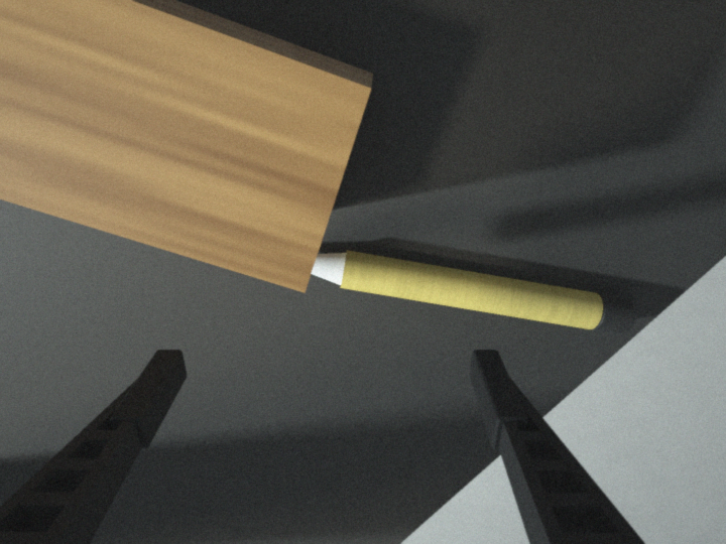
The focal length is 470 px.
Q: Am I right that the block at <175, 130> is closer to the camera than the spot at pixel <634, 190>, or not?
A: yes
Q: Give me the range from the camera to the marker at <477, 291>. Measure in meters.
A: approximately 0.163 m
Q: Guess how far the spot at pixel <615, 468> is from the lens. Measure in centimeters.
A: approximately 124.9 cm
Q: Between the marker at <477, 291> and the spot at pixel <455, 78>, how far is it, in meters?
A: approximately 0.070 m
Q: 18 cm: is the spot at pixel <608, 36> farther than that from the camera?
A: no
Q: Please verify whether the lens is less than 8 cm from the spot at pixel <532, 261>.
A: no
